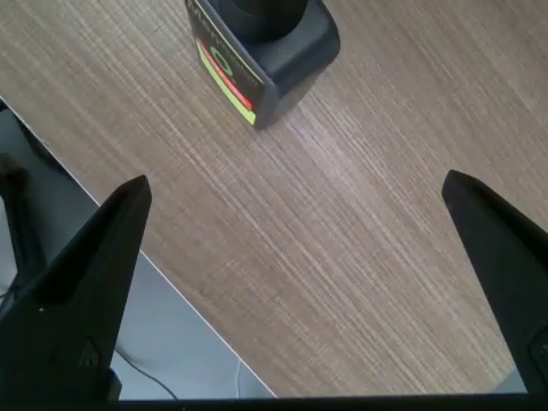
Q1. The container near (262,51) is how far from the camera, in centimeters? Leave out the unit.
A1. 14.4

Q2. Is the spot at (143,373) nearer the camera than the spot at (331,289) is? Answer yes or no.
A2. no

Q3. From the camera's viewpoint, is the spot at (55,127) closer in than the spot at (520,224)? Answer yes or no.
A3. no

